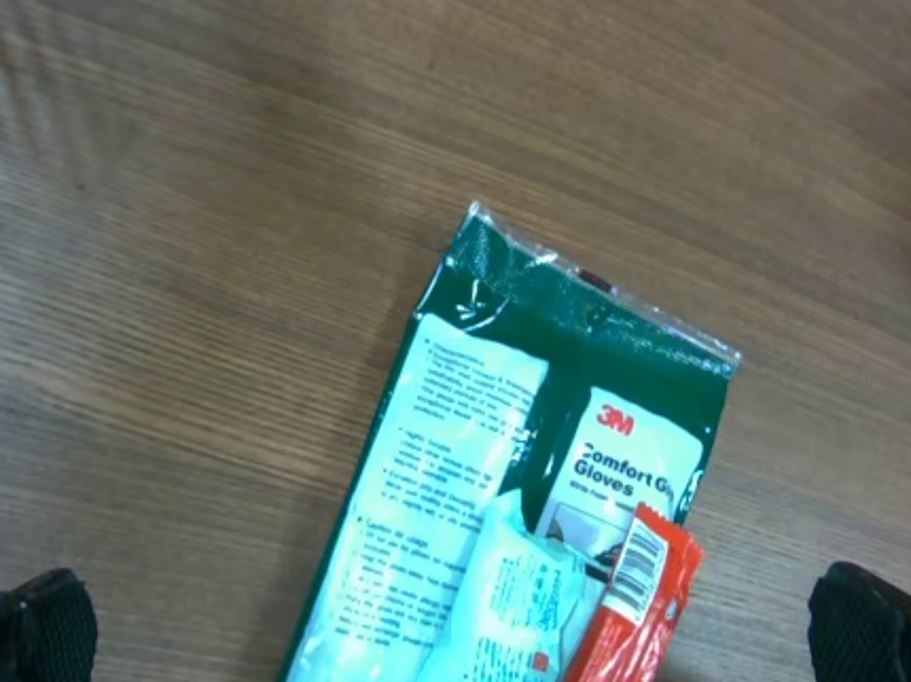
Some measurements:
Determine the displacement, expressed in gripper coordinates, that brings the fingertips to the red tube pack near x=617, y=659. 5.2 centimeters to the right, 10.8 centimeters down, 8.4 centimeters forward
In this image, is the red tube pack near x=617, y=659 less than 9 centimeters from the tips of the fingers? no
